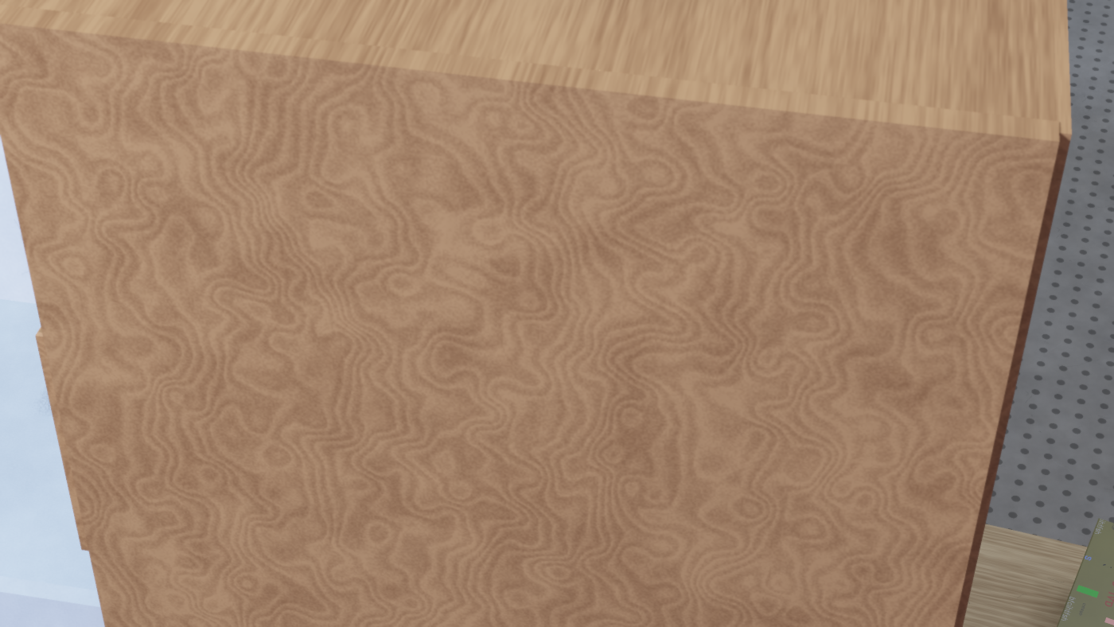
What's the spatial distance between the spot at pixel x=685, y=551 and the spot at pixel x=1111, y=543?
A: 40.7 cm
B: 61.6 cm
B

distance camera the spot at pixel x=1080, y=533
A: 407.0 cm
B: 237.8 cm
B

Is the spot at pixel x=1113, y=601 in excess of 200 cm from the lens?
A: Yes
B: No
B

Find the real distance, not the image one, between the spot at pixel x=1110, y=14 and the spot at pixel x=1108, y=509.
A: 123.7 cm
B: 72.7 cm
C: 42.7 cm
A

Tell me the distance from the viewpoint to the spot at pixel x=1108, y=509.
A: 241.0 cm
B: 116.5 cm
A

